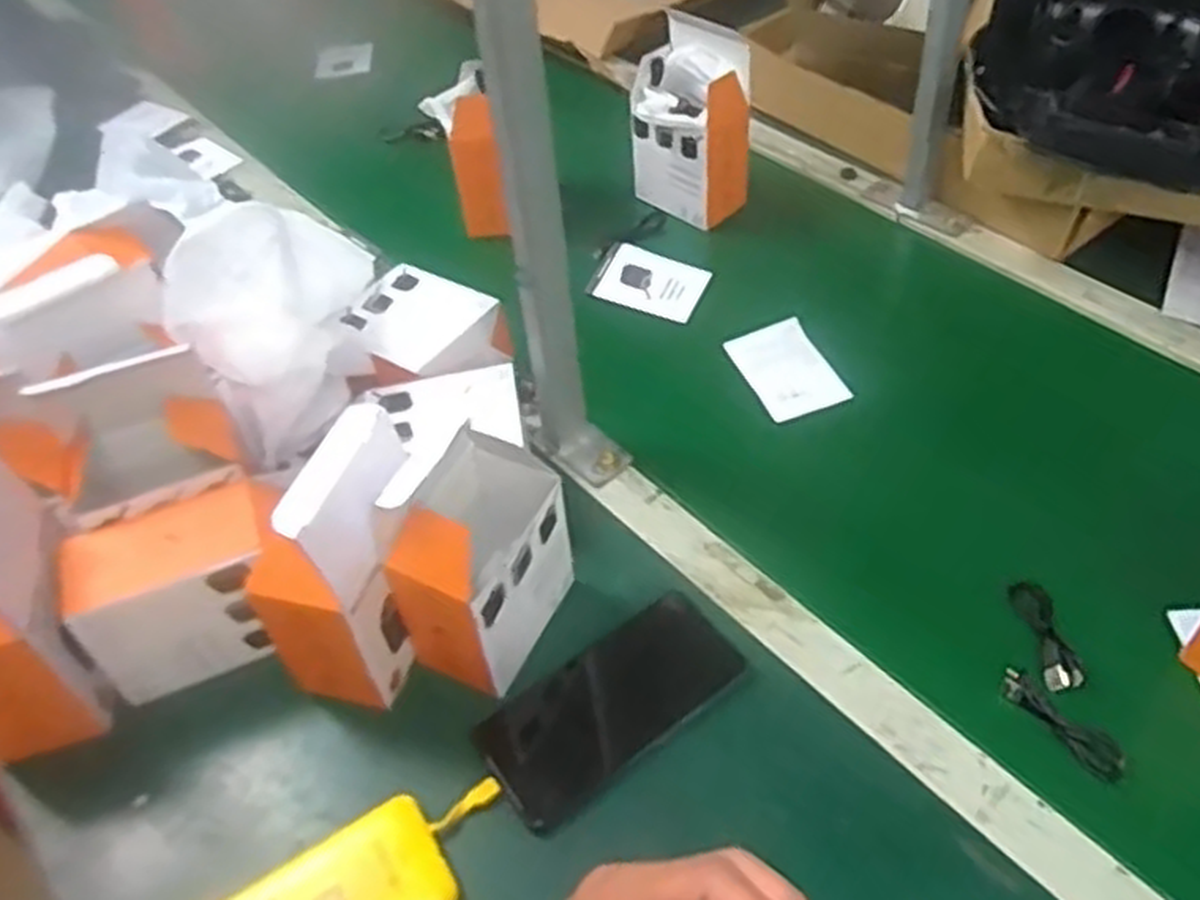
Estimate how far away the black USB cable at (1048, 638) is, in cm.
61.1
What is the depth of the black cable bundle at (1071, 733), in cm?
56.8
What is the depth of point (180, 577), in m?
0.543
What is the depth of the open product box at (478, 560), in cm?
57.6
